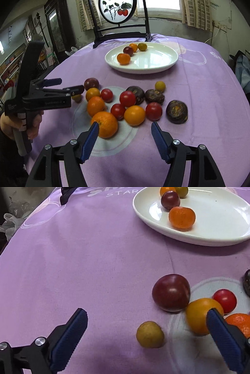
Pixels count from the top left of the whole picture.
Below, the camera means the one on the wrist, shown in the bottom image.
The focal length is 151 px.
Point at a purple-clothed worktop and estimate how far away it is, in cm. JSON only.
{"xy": [80, 259], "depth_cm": 22.6}
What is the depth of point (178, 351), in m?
0.136
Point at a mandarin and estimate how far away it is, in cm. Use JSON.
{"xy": [181, 217], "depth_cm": 22.2}
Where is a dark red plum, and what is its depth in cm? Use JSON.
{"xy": [171, 292], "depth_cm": 14.5}
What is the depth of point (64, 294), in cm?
18.8
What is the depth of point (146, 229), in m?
0.261
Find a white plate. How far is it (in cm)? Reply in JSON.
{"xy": [227, 217], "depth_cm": 27.1}
